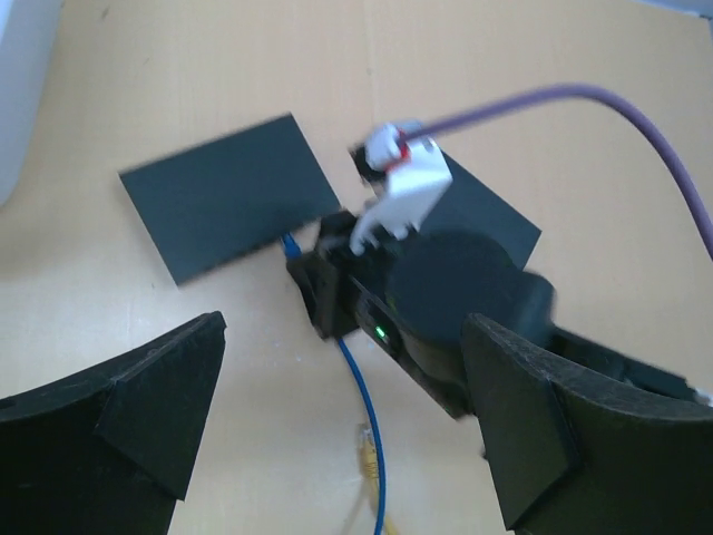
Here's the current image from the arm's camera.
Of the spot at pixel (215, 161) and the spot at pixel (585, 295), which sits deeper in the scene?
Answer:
The spot at pixel (585, 295).
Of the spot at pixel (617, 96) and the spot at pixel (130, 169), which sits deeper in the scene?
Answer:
The spot at pixel (617, 96).
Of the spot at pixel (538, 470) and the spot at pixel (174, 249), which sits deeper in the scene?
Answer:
The spot at pixel (174, 249).
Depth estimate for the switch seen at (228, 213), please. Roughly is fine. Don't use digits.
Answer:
Thirty-seven centimetres.
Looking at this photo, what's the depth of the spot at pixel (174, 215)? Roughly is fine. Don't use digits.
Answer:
Thirty-five centimetres.
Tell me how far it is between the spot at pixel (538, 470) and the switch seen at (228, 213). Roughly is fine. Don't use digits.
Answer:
Thirty-three centimetres.
